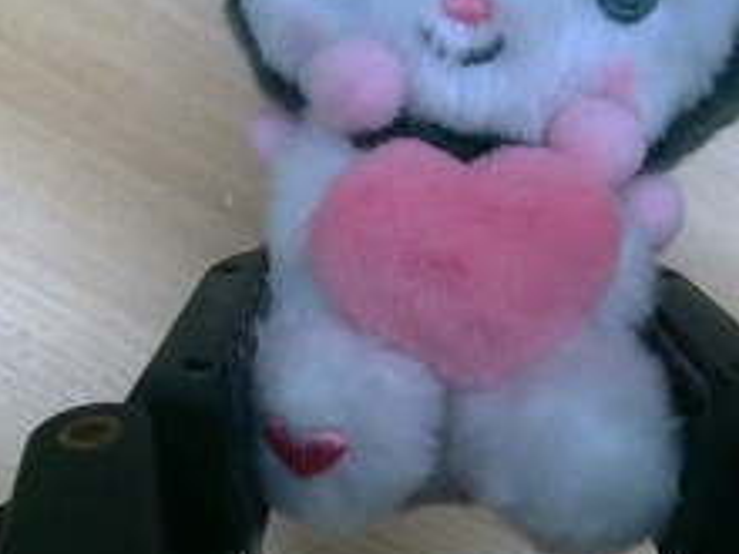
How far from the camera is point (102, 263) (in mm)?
141

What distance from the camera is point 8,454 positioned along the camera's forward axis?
0.14 m

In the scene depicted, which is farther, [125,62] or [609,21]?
[125,62]

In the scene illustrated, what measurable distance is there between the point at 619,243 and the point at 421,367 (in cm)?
2.2

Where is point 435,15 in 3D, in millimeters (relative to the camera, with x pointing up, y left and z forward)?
(23, -6, 65)

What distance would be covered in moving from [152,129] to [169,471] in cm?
8.6

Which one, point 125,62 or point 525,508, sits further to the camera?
point 125,62

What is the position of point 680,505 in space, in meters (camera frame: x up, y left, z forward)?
(-0.023, -0.032, 0.074)

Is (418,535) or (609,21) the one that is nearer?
(609,21)

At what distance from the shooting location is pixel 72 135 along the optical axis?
0.14m

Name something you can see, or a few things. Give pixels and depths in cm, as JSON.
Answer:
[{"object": "pink felt heart", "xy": [475, 233], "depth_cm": 6.1}]

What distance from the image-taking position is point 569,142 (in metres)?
0.07

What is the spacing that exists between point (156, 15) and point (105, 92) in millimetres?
18

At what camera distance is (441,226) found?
0.200ft

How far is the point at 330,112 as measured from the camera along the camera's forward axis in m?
0.07

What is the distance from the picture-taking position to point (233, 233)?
142 mm

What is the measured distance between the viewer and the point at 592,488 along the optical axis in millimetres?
65

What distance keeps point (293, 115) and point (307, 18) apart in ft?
0.04
